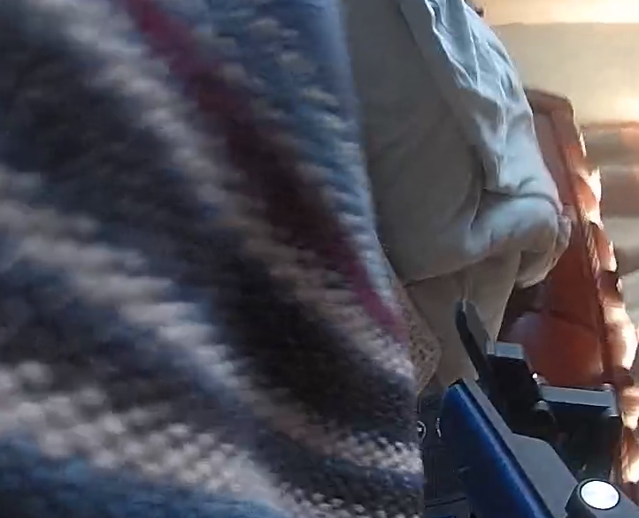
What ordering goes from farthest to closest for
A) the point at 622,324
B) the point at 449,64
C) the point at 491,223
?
1. the point at 622,324
2. the point at 491,223
3. the point at 449,64

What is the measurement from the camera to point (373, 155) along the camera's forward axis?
0.72m

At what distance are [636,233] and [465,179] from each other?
2.735 ft

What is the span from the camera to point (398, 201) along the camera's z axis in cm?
74.5

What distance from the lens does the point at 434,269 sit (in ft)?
2.62

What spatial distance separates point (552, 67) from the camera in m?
1.79

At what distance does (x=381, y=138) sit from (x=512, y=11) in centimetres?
163.6

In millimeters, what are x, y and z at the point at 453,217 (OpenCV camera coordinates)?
(195, -59, 770)

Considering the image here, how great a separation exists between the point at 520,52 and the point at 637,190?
800 mm

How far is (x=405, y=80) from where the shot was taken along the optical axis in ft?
2.22

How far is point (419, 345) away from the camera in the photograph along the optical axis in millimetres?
865

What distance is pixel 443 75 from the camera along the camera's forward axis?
0.68 m

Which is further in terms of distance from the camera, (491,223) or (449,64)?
(491,223)

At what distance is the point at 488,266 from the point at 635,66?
1450 millimetres

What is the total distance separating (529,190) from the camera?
90.1 cm

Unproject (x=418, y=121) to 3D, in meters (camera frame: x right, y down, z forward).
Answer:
(0.134, -0.181, 0.701)

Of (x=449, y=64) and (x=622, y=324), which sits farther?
(x=622, y=324)

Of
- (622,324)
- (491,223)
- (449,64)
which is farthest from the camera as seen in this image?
(622,324)

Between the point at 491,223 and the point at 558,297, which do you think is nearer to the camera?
the point at 491,223

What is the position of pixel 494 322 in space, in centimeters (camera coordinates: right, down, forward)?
(32.2, 11.6, 95.9)

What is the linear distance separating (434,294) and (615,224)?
31.88 inches

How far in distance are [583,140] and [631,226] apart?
319 millimetres

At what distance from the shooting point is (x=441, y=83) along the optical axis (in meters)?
0.68
